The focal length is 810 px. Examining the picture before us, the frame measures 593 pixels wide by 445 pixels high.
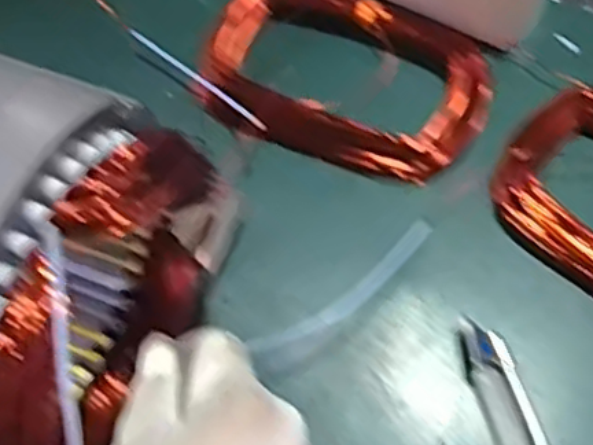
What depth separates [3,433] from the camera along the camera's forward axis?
270 millimetres

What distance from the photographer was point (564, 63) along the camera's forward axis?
50.9 cm

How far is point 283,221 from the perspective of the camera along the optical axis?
481mm

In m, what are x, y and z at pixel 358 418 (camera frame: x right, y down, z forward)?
(0.034, 0.103, 0.432)

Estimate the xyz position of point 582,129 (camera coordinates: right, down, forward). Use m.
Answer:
(0.174, -0.057, 0.476)

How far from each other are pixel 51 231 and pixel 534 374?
0.281 m

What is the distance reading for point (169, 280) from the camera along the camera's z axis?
39.1 centimetres

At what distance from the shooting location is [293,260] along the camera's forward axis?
475 millimetres

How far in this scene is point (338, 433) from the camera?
429 mm

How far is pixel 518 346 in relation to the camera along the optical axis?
44.4 cm

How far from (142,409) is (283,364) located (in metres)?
0.114

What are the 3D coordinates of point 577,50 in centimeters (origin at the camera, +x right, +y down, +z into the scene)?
(18.5, -11.3, 51.1)

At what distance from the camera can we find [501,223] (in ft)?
1.505

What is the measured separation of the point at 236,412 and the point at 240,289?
15.0 centimetres

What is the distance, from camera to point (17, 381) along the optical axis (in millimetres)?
265

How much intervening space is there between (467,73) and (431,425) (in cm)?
20.7
